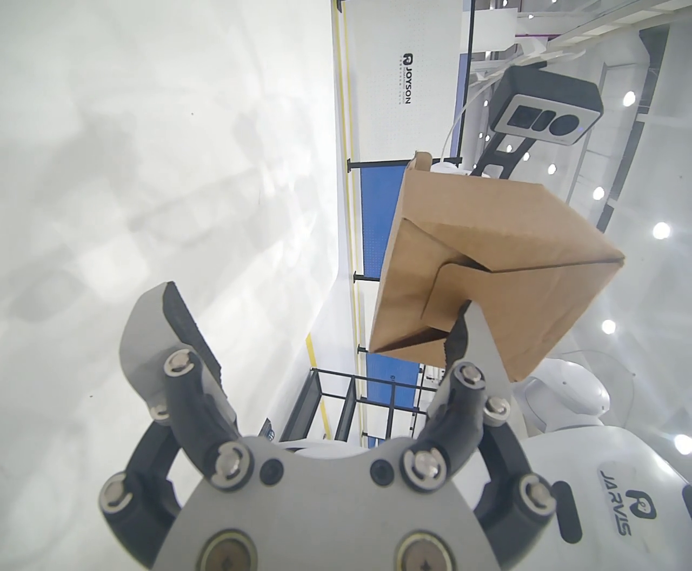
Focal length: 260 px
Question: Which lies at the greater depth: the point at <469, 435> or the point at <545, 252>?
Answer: The point at <545, 252>.

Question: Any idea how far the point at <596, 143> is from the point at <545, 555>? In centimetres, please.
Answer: 552.0 cm.

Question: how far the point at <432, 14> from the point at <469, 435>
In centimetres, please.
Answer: 311.6 cm.

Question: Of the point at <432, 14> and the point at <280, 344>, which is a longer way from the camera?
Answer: The point at <432, 14>.

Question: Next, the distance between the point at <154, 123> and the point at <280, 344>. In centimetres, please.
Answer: 32.1 cm.

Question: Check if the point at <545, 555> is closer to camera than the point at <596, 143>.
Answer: Yes.

